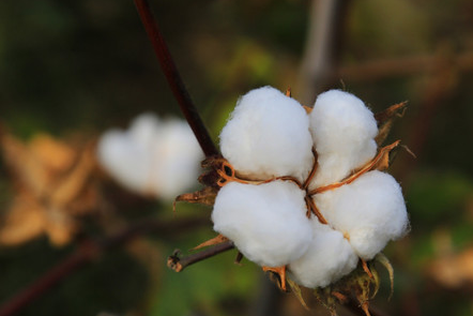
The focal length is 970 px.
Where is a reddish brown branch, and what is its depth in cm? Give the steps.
Position in the image: (197, 256)
Edge pixels: (167, 266), (233, 244)
Apparent span = √((233 - 167)² + (266 - 244)²) = 70 px
True span ≈ 2.7 cm
Distance from the camera = focal length × true span / apparent span = 970 × 2.7 / 70 = 37.4 cm
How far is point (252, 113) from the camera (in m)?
0.381
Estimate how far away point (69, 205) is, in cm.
66.5
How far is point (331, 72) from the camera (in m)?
0.713
